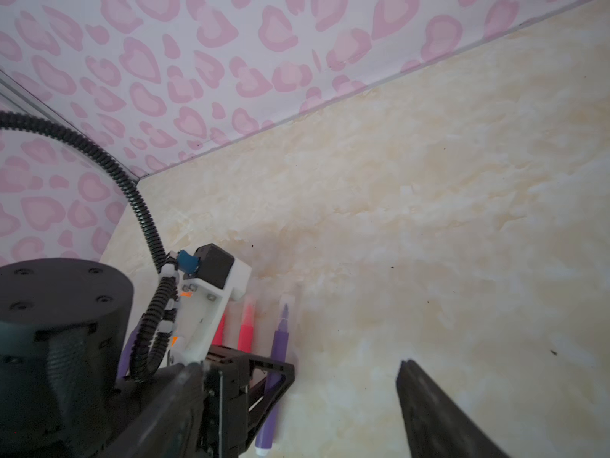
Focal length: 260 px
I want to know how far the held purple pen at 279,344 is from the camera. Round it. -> around 0.27 m
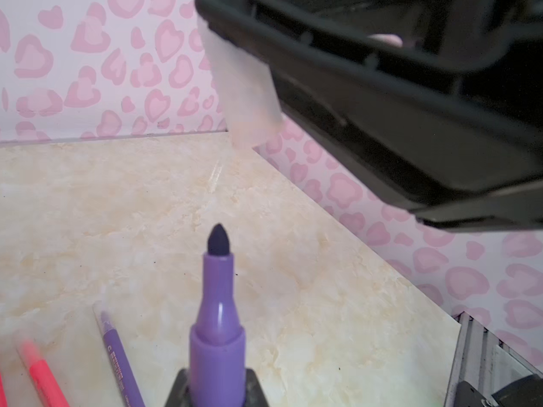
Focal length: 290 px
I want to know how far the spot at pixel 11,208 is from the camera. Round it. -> around 0.33 m
